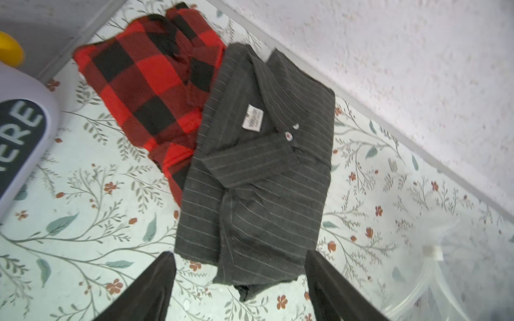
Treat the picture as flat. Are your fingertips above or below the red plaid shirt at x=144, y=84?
below

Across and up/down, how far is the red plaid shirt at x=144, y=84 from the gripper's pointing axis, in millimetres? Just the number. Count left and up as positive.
+120, +66

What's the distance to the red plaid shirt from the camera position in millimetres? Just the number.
217

